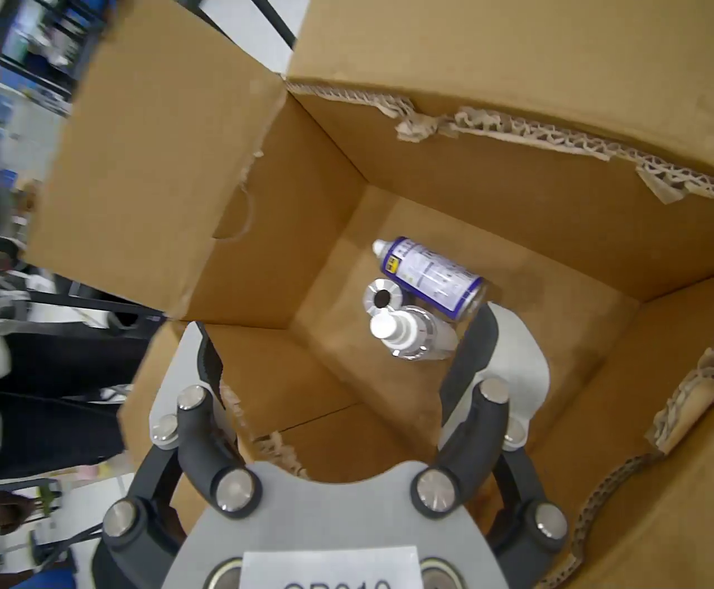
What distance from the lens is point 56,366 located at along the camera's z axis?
1.924 feet

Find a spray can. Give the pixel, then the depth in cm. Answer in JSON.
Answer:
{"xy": [432, 275], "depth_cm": 24.2}

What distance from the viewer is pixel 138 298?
231 mm

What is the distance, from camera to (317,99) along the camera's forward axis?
0.660 feet

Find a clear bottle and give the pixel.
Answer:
(411,331)

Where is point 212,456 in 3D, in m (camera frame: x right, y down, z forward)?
(-0.033, 0.040, 0.064)

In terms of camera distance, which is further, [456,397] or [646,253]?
[646,253]

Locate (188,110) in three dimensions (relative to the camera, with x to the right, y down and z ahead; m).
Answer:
(-0.124, -0.138, 0.199)

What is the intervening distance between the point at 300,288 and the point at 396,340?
21.0cm

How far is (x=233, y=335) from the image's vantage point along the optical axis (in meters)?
0.28

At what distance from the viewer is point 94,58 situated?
0.17m

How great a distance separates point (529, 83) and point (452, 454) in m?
0.15

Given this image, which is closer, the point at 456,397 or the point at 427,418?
the point at 456,397

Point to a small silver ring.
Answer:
[381, 295]

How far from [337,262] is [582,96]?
277 millimetres

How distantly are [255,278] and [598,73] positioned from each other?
0.957 feet

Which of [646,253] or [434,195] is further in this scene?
[434,195]

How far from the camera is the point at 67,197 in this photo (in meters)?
0.19

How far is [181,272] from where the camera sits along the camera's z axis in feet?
0.78

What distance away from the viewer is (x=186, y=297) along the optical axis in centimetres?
24.8
